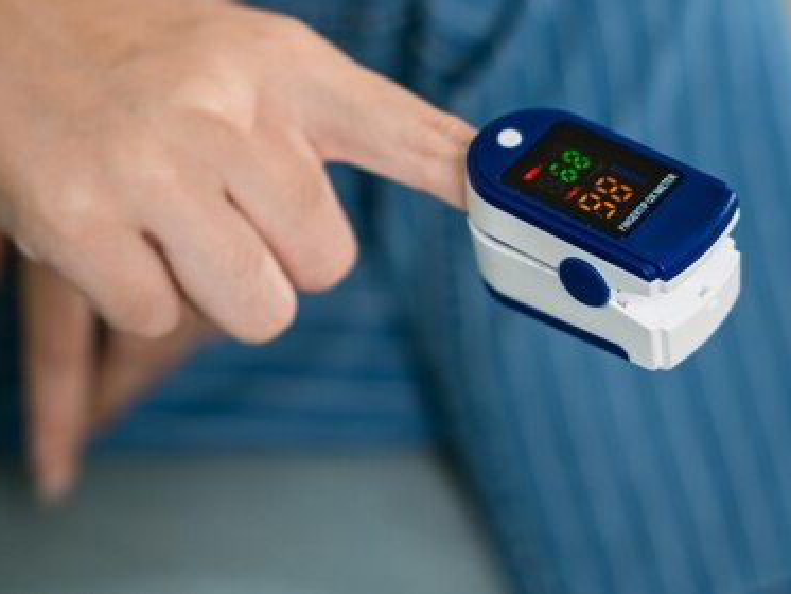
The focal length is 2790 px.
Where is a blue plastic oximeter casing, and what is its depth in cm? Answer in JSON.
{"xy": [601, 234], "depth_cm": 46.9}
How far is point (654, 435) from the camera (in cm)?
53.6
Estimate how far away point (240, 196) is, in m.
0.50
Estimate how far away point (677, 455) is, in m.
0.55
